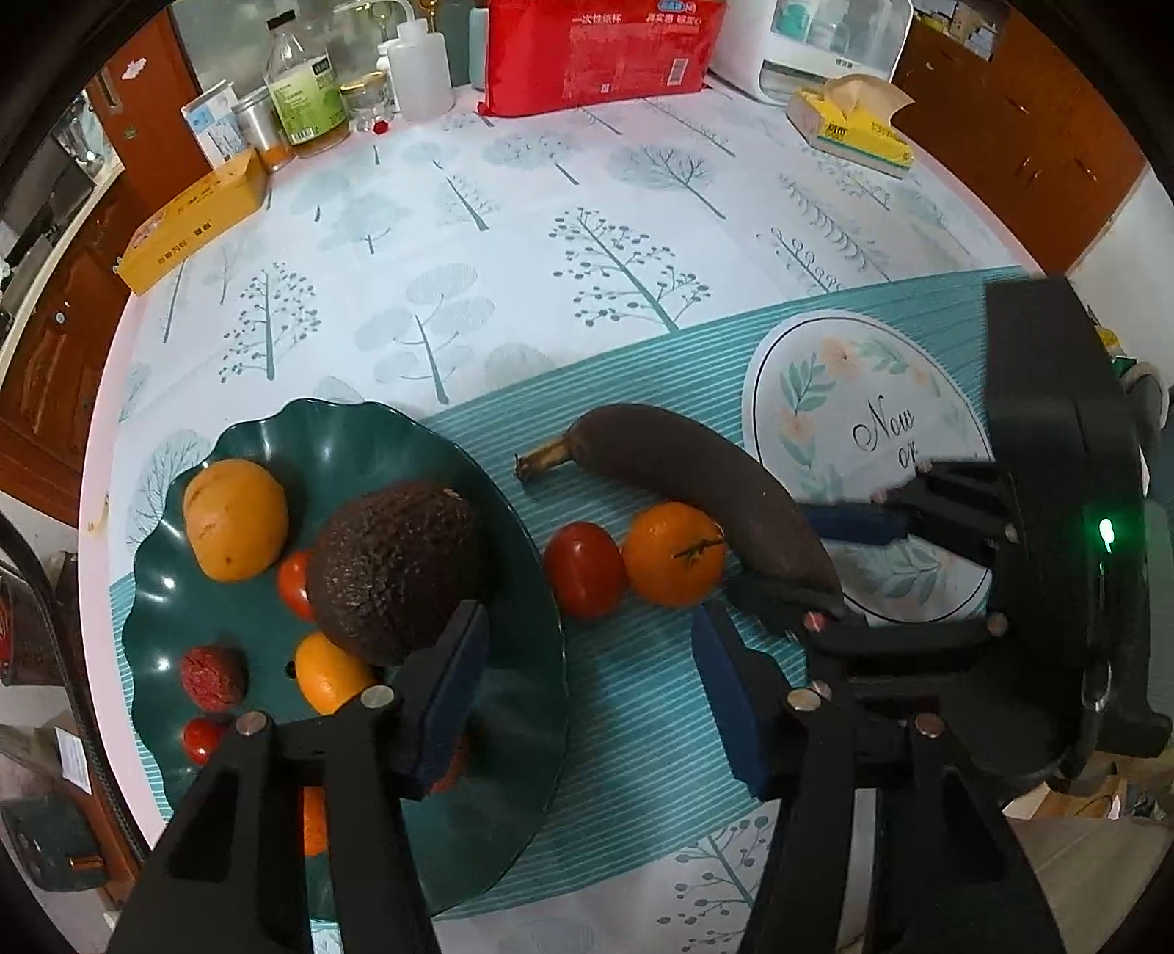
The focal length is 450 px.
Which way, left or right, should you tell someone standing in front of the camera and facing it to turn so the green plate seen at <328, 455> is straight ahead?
right
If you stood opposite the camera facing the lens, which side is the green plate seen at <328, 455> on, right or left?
right
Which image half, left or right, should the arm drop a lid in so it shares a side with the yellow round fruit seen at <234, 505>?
left
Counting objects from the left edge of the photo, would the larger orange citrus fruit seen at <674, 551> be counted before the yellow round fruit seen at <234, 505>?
no
